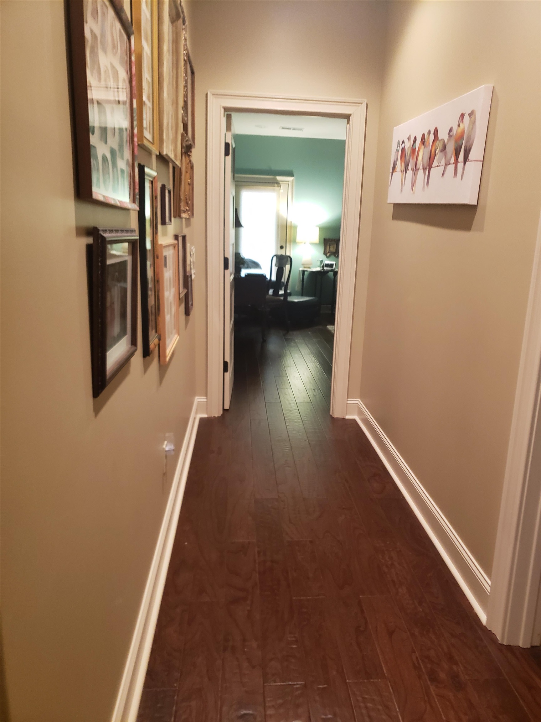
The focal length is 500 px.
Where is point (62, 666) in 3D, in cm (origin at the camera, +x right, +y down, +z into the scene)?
(-35, 51, 82)

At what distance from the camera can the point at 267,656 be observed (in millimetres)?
1571

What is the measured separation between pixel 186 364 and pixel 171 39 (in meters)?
1.52

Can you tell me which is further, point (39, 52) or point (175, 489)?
point (175, 489)

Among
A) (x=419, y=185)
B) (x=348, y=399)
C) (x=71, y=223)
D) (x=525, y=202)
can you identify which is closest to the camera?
(x=71, y=223)

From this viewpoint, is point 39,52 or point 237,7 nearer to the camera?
point 39,52

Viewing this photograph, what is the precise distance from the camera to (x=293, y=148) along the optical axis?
6.93m

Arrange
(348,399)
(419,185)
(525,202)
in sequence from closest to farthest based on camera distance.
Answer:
(525,202), (419,185), (348,399)

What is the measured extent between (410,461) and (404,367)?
0.48 metres

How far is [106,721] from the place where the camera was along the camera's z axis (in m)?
1.14

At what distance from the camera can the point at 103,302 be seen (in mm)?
988

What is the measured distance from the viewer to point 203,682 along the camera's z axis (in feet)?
4.84

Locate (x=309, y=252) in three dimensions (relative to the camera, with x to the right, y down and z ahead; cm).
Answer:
(57, -159, 724)

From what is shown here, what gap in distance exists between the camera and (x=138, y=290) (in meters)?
1.41

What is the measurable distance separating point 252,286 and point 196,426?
9.14 feet

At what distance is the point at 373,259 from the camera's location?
10.5ft

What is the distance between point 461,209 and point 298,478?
1549 mm

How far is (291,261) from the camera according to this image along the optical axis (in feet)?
21.4

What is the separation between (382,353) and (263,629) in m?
1.76

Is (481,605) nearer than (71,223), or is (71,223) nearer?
(71,223)

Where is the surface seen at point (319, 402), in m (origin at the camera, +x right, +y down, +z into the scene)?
(0.37, 0.32, 3.78)

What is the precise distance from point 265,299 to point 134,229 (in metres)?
4.48

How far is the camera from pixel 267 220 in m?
7.22
